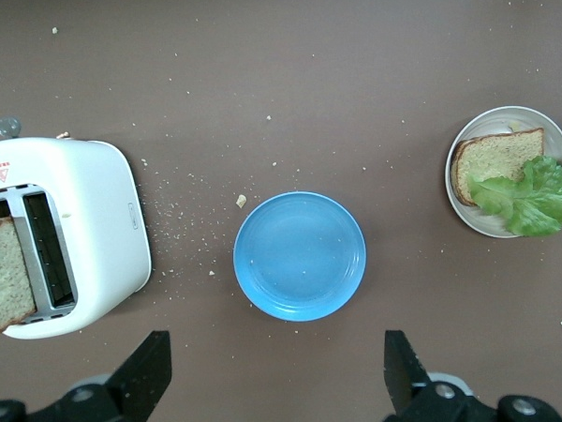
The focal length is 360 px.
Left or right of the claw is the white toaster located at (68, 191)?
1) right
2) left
2

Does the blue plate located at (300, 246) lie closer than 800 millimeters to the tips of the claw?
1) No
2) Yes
2

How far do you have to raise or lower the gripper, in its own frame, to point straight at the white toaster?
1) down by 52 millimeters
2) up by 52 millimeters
2

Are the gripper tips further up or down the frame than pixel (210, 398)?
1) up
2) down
1

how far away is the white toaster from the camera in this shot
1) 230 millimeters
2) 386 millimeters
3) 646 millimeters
2

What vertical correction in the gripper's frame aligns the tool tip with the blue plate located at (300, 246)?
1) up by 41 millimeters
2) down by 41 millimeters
2

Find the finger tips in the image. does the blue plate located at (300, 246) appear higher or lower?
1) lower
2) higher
2

